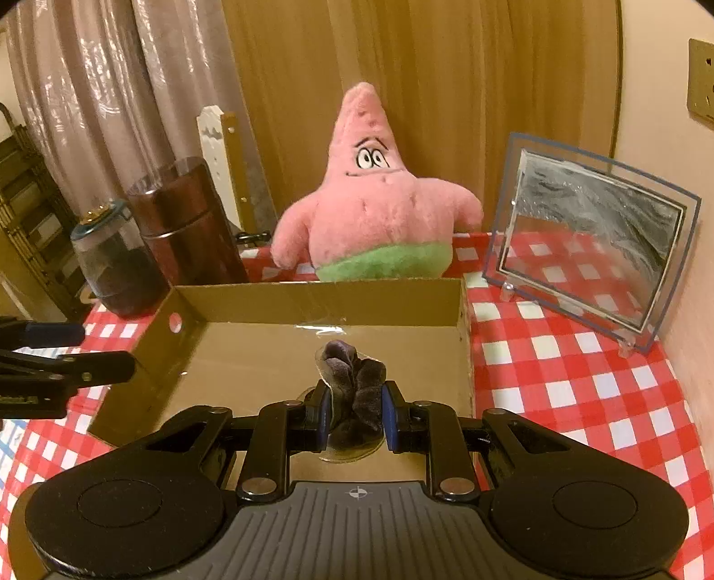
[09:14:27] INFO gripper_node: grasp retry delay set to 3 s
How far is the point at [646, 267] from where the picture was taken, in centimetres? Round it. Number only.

24

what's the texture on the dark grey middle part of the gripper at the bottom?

straight parallel ridges

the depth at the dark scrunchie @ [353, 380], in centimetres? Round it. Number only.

14

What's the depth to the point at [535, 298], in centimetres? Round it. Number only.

34

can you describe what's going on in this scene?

a black gripper is holding a small dark, soft-looking item over an open cardboard box on a table. a pink plush toy sits behind the box, with dark see-through containers to the left and a clear framed panel to the right. there's a wood-look panel and a shiny curtain in the background.

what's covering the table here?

the table is covered with a red and white checkered cloth.

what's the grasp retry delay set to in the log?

the grasp retry delay is set to 3 s.

